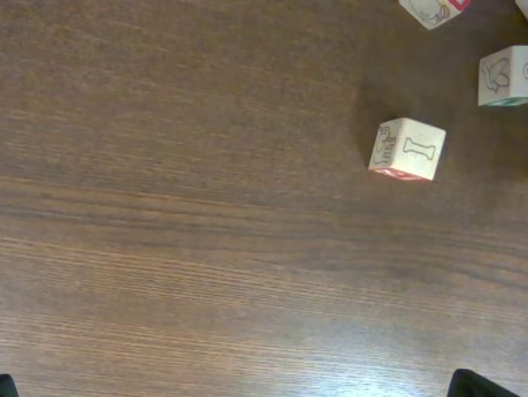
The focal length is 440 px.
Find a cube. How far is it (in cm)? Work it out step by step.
Location: (410, 140)
Edges: (376, 141), (438, 158)
Size in the image = √((438 − 376)² + (158 − 141)²) = 64 px
True size ≈ 3.9 cm
Distance from the camera = focal length × true size / size in the image = 440 × 3.9 / 64 = 26.8 cm
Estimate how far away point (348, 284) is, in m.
0.295
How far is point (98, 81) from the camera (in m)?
0.253
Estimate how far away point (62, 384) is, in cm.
27.1
